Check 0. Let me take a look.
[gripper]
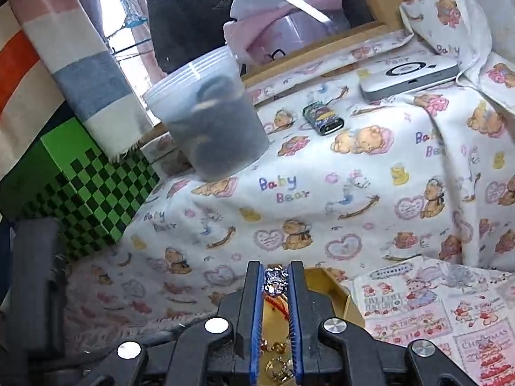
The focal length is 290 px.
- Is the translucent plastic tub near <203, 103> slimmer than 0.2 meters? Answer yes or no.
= yes
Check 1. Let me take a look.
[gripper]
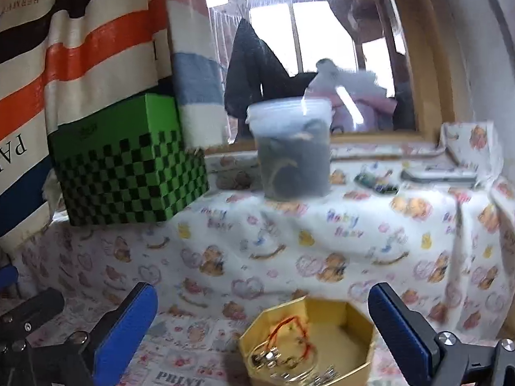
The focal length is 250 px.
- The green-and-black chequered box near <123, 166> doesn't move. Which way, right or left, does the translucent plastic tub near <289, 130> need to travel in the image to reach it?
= left
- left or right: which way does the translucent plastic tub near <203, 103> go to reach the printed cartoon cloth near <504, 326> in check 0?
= right
